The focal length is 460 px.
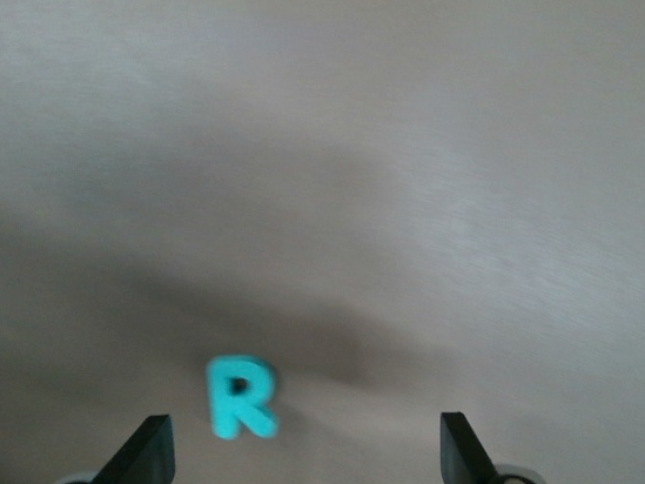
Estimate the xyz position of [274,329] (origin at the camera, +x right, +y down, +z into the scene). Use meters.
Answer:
(-0.020, 0.037, 0.193)

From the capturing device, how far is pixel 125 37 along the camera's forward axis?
7.38 inches

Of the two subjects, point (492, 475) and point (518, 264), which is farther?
point (518, 264)

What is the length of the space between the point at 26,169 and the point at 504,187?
19.8 centimetres

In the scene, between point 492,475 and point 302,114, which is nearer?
point 492,475

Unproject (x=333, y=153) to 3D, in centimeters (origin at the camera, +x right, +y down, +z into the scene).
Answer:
(0.4, -3.6, 18.7)

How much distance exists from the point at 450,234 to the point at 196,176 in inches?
4.23

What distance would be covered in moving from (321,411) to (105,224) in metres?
0.121

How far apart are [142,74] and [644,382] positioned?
247 mm

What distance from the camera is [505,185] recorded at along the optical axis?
0.603 feet

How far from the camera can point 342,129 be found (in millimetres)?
186

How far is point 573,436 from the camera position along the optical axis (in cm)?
19.0

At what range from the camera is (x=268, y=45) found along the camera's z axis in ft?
0.607

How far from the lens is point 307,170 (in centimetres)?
18.8

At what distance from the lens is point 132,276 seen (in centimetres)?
19.4

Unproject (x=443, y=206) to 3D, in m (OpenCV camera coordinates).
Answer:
(0.050, -0.015, 0.186)

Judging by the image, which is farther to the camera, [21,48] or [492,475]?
[21,48]

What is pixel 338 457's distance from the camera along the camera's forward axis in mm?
195

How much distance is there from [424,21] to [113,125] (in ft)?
0.437

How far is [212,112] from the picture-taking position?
188 mm

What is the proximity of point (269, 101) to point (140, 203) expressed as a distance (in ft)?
0.224
